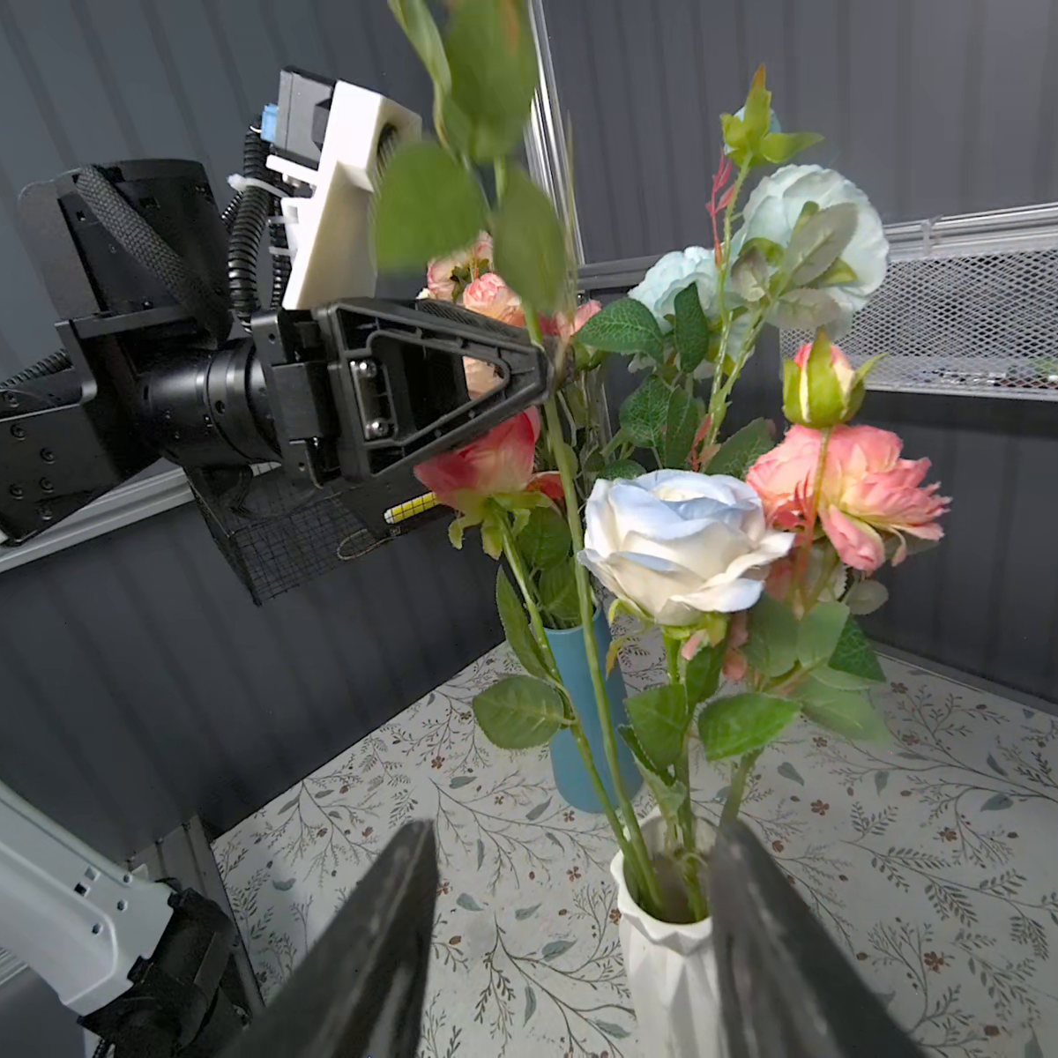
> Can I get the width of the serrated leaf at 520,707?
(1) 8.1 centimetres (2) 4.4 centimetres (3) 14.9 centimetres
2
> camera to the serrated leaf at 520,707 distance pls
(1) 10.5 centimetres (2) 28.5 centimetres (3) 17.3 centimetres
2
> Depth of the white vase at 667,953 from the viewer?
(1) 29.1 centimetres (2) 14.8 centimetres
1
